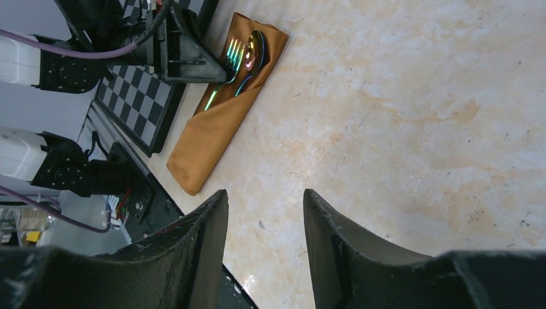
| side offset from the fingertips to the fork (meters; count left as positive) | 0.05 |
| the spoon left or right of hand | left |
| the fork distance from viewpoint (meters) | 0.37 |
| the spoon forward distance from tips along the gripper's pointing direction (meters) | 0.23 |
